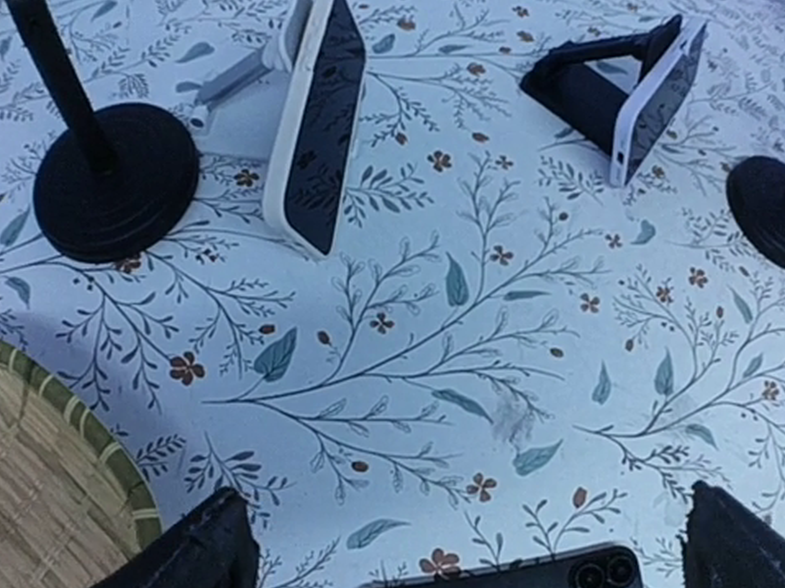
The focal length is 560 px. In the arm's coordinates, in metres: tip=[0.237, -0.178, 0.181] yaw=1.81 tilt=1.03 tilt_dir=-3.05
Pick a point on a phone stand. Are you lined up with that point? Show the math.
Phone stand: at (562, 84)
Spot straight below the gripper: (382, 543)
Gap right in the picture: about 0.118 m
Gap up in the picture: about 0.333 m
Picture right, in the arm's axes = (cos(yaw), sin(yaw)) = (cos(1.81), sin(1.81)) = (-0.237, 0.972)
Picture up, in the arm's axes = (-sin(yaw), cos(yaw)) = (-0.972, -0.237)
Move = gap right * picture right + gap up * picture up = 0.118 * (-0.237, 0.972) + 0.333 * (-0.972, -0.237) = (-0.352, 0.036) m
Target = tip + move = (0.237, -0.178) + (-0.352, 0.036) = (-0.115, -0.142) m
Length of the move = sqrt((-0.352)^2 + 0.036^2) = 0.354 m
Lined up (within 0.02 m)? 0.354 >= 0.02, so no
